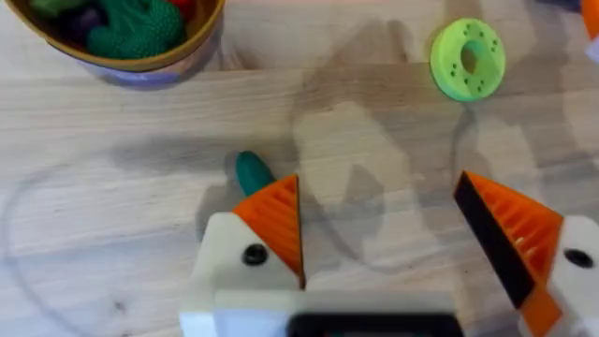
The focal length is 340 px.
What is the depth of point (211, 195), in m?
0.32
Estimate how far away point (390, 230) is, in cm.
36.8
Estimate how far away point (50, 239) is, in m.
0.28
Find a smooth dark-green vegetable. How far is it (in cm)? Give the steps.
Pixel: (251, 173)
Edge pixels: (236, 179), (264, 162)
Size in the image = √((264 - 236)² + (179 - 162)²) = 33 px
Physical size ≈ 2.8 cm
Depth = focal length × physical size / size in the image = 340 × 2.8 / 33 = 28.8 cm
